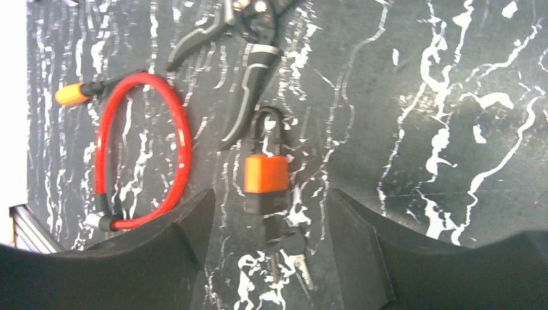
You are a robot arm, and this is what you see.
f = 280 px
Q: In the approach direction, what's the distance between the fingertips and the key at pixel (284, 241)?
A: 0.7 in along the approach axis.
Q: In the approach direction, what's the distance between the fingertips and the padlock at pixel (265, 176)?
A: 1.5 in along the approach axis.
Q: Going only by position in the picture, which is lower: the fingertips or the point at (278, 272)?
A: In the picture, the point at (278, 272) appears lower than the fingertips.
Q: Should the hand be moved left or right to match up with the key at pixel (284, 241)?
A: For the key at pixel (284, 241), it's right.
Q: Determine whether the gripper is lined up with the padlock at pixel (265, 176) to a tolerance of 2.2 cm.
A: no
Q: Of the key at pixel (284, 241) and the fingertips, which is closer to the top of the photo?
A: The fingertips are nearer the top of the photo than the key at pixel (284, 241).
